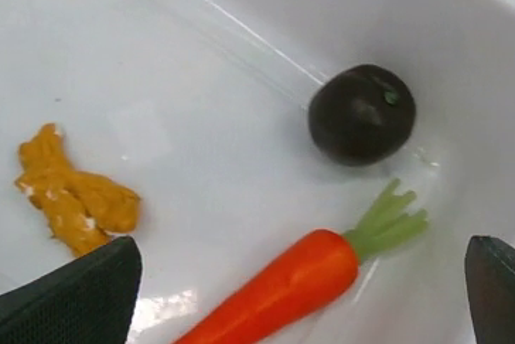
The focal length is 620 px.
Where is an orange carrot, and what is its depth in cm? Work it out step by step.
Location: (311, 272)
Opposite edges: (260, 272), (296, 320)
Size in the image = √((296 - 260)² + (320 - 272)²) = 60 px
Physical size ≈ 3.4 cm
Depth = focal length · physical size / size in the image = 620 · 3.4 / 60 = 35.1 cm
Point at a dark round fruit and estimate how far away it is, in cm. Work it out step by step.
Location: (362, 108)
Opposite edges: (313, 140), (409, 92)
Size in the image = √((409 - 313)² + (140 - 92)²) = 107 px
Physical size ≈ 6.5 cm
Depth = focal length · physical size / size in the image = 620 · 6.5 / 107 = 37.7 cm
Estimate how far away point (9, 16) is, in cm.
39.5
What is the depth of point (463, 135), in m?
0.379
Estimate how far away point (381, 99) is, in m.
0.361
